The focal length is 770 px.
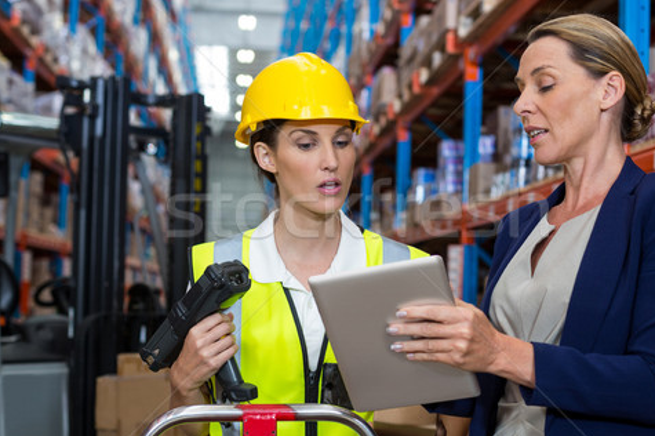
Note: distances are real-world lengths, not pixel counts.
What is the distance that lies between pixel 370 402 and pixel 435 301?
28cm

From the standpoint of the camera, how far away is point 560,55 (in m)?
1.54

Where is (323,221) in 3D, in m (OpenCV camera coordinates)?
(-0.01, 0.01, 1.91)

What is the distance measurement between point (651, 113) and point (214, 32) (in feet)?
98.7

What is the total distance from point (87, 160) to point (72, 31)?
5.68 metres

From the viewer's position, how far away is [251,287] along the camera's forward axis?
177cm

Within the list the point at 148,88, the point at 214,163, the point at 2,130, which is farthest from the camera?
the point at 214,163

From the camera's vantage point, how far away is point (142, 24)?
1475cm

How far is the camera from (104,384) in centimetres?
337

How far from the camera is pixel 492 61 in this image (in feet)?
16.7

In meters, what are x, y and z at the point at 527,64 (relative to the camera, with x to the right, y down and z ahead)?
(0.42, -0.32, 1.59)

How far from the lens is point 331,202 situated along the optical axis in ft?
6.01

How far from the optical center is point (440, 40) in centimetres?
520

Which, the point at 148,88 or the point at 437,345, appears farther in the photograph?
the point at 148,88

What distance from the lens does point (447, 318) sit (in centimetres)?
127

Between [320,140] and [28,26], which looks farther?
[28,26]

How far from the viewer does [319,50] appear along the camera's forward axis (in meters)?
15.3

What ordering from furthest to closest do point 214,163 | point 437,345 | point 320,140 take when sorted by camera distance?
point 214,163 > point 320,140 > point 437,345

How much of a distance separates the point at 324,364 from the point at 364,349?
34cm

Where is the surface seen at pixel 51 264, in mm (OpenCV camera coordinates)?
(-3356, 562, 9557)

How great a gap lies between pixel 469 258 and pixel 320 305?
3807mm

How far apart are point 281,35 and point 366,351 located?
90.5ft

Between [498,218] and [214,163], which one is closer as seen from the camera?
[498,218]
